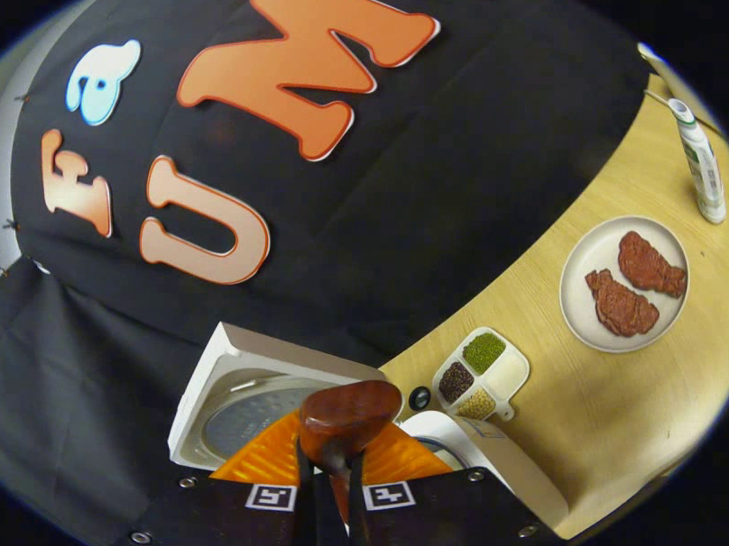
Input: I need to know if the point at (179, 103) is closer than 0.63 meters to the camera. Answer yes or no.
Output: yes
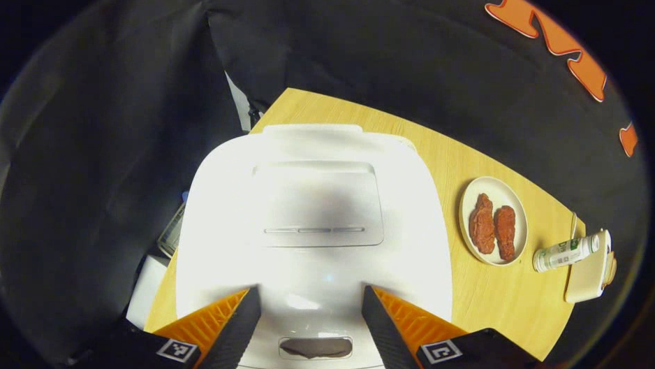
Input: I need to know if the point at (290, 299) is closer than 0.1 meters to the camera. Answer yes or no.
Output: no
